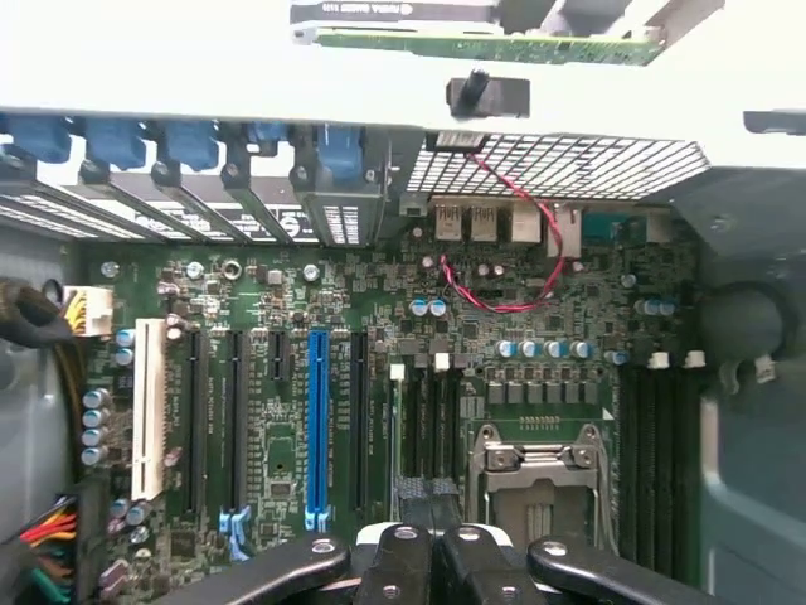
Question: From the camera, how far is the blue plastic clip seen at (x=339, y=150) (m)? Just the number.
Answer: 0.138

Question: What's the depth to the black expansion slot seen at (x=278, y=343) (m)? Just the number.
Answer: 0.245

